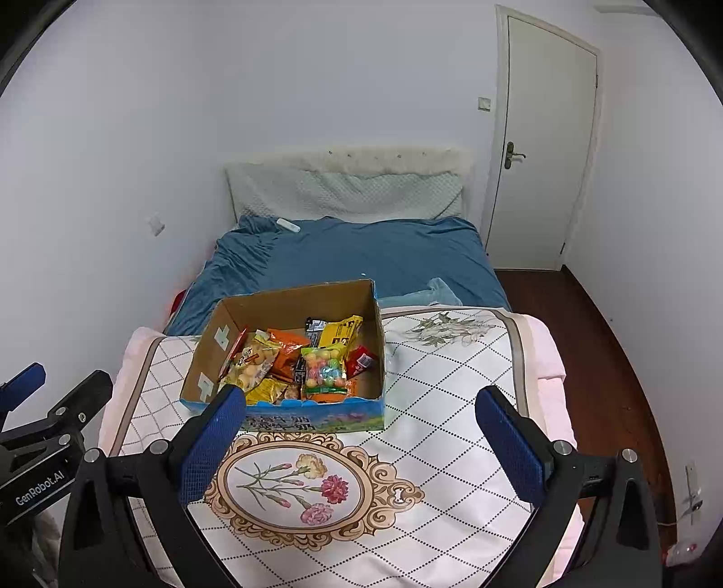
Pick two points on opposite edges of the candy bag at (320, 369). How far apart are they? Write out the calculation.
True size ≈ 6.4 cm
Opposite edges: (306, 370), (344, 368)
Apparent size = sqrt((344 - 306)^2 + (370 - 368)^2) = 38 px
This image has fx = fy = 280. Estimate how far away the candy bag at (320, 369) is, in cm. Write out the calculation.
Depth = focal length * true size / apparent size = 280 * 6.4 / 38 = 47.2 cm
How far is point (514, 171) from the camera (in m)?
1.508
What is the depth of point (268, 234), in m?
1.584
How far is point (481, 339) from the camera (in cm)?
46.3
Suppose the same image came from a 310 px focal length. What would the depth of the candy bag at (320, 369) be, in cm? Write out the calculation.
Depth = focal length * true size / apparent size = 310 * 6.4 / 38 = 52.2 cm
